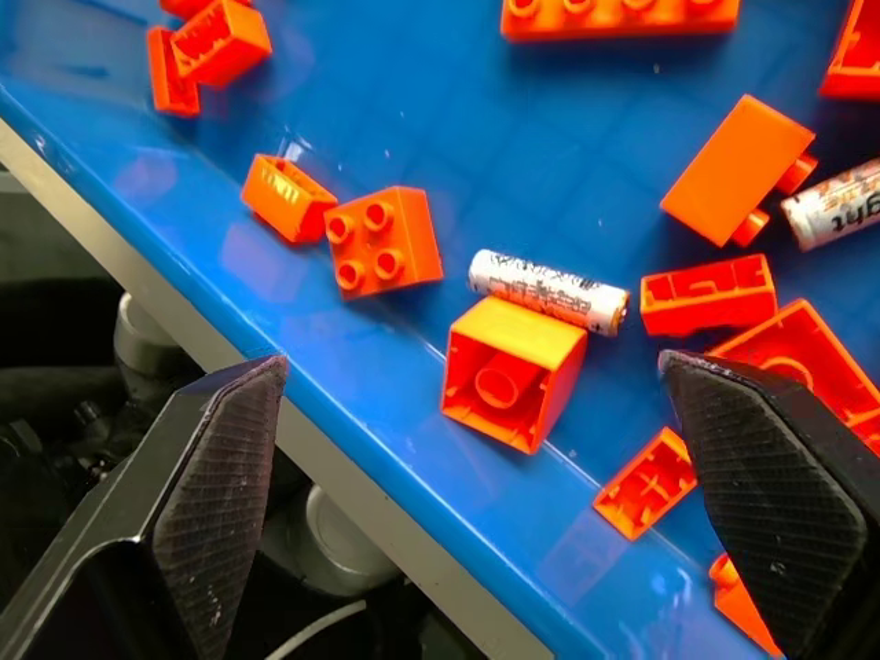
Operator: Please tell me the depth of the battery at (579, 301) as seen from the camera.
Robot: 15.6 cm
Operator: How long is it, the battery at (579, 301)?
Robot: 4.9 cm
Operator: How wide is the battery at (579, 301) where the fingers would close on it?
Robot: 1.3 cm
